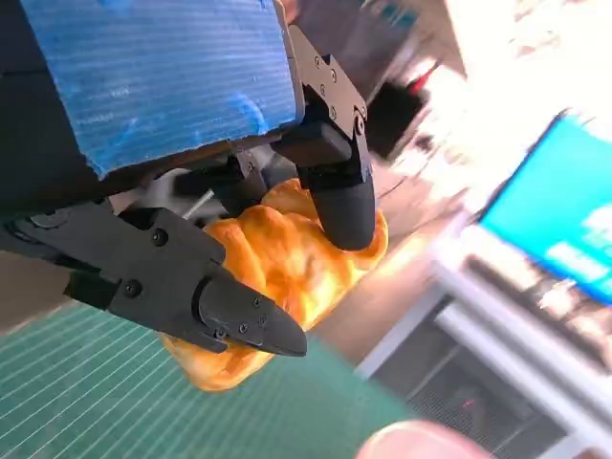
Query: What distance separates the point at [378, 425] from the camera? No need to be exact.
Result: 40 cm
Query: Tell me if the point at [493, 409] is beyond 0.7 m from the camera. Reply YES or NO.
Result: YES
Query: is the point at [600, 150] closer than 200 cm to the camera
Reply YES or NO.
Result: YES
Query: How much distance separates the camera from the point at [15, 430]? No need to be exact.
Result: 21 cm
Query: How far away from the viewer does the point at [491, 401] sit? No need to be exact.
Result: 124 cm
